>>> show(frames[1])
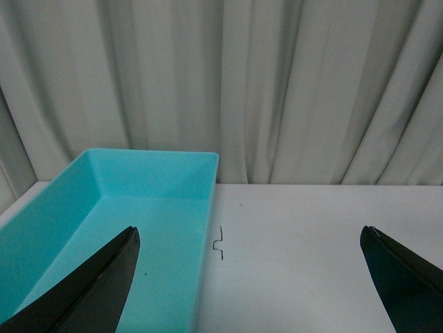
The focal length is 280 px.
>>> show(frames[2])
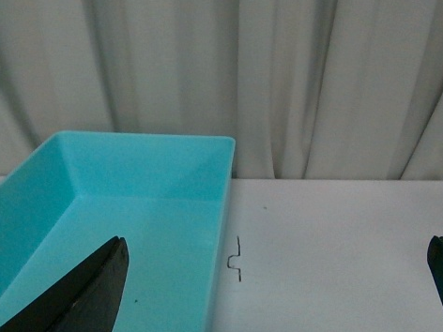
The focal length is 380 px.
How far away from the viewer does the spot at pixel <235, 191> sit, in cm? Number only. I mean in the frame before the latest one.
56.7

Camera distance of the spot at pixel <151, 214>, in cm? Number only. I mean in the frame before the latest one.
49.9

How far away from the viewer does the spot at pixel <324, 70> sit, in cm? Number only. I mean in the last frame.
48.7

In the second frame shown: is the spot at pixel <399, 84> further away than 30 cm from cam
yes

